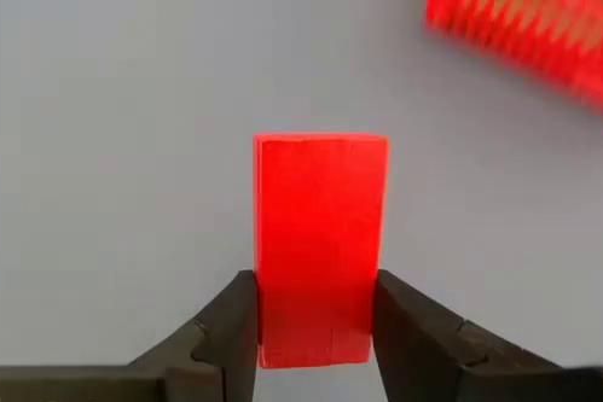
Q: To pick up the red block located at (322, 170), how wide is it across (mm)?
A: 30 mm.
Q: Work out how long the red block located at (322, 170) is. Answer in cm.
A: 6.0 cm.
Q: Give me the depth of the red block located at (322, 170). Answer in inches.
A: 3.7 in.
